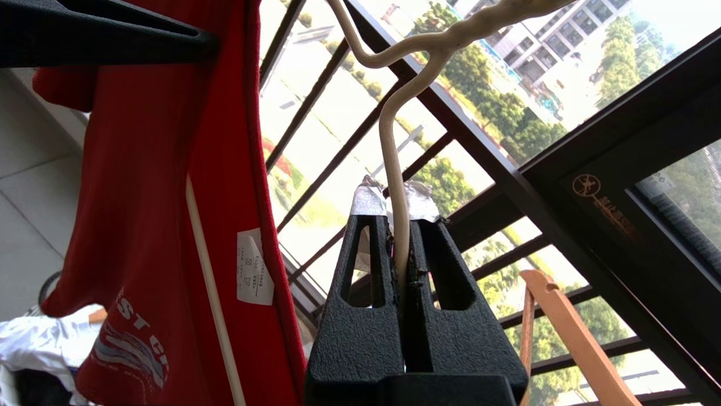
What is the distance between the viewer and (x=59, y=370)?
748 millimetres

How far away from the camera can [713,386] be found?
512mm

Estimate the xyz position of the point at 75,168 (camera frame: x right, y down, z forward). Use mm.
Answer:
(-965, -118, 1265)

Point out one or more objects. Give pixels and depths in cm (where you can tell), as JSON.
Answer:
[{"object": "laundry basket", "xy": [18, 368], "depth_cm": 73.6}, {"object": "white hanger", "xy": [393, 157]}, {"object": "wooden hanger", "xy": [573, 339]}]

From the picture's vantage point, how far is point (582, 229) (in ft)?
1.761

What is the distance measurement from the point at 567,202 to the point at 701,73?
0.669ft

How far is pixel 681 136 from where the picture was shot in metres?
0.438

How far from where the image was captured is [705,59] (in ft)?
1.323

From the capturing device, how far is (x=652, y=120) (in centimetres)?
44.7

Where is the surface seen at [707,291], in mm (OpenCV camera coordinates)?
(452, 114, 486)

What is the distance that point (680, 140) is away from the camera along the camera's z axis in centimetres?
44.1

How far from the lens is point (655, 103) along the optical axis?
438 millimetres

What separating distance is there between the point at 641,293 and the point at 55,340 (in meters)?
1.060
